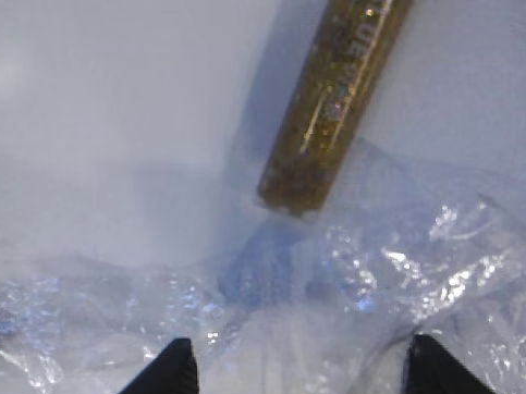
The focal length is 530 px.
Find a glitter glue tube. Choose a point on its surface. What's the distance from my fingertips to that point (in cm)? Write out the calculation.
Where the fingertips would meet: pixel (298, 353), depth ≈ 12.1 cm
Glitter glue tube: pixel (334, 98), depth ≈ 9.9 cm
Ahead = object depth - fingertip depth = 9.9 - 12.1 = -2.2 cm
Right of the fingertips ≈ 0.7 cm
Down from the fingertips ≈ -5.2 cm
Distance = sqrt(ahead^2 + right^2 + down^2) = sqrt((-2.2)^2 + 0.7^2 + (-5.2)^2) = 5.7 cm
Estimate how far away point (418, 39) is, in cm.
10.5
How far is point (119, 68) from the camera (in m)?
0.107
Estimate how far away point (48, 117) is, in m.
0.111
